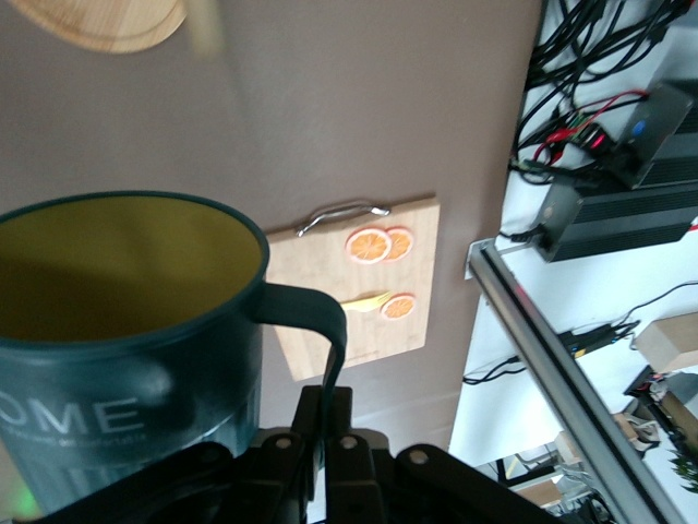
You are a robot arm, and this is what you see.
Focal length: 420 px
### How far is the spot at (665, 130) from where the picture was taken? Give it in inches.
19.2 in.

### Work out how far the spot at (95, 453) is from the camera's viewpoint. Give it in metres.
0.106 m.

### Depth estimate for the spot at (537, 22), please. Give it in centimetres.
40.1 cm.

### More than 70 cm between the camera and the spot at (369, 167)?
No.

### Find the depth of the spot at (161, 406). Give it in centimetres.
10.5 cm.

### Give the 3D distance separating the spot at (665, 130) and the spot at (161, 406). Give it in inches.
23.5 in.

